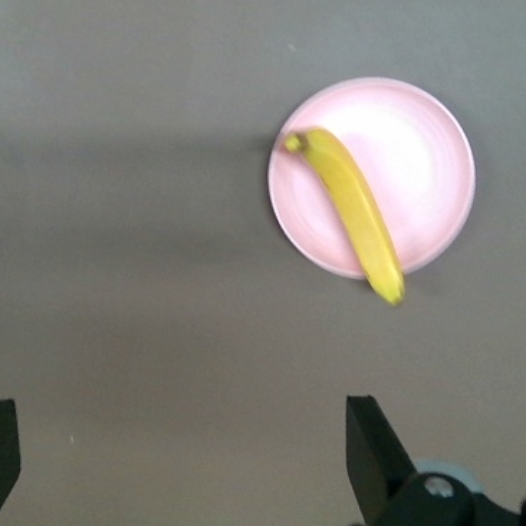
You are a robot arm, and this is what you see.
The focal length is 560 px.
The fingertips would draw level with the pink plate near (408, 144) after a forward move of 39 cm.
I need to move sideways to line up with the banana near (319, 147), and the move is 11 cm right.
Lining the jaws up with the pink plate near (408, 144) requires a translation of 20 cm right and 7 cm up.
Aligning the fingers with the banana near (319, 147), as seen in the wrist camera, takes a vertical move of 7 cm up.
Only counting the approach direction, the banana near (319, 147) is forward of the fingertip plane by 38 cm.
